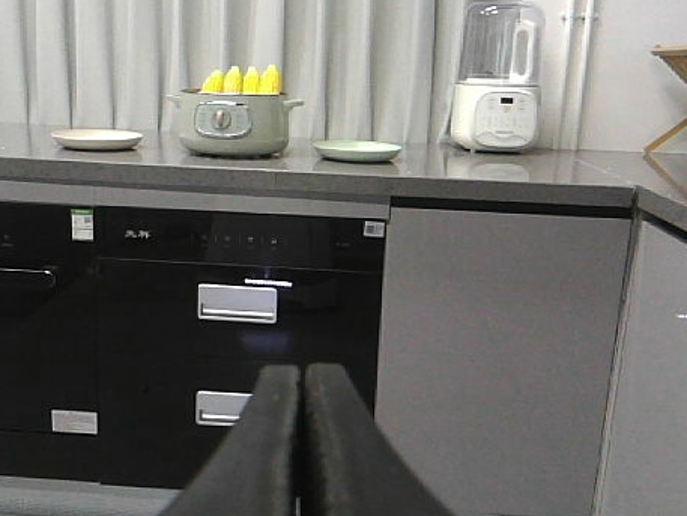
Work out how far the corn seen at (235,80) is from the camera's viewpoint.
167.7 cm.
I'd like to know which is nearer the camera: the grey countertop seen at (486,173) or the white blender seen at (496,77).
The grey countertop is nearer the lens.
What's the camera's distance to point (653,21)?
Depth: 194.6 cm.
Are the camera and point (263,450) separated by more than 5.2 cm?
yes
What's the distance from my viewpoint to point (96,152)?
That's 153.2 cm.
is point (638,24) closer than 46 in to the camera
no
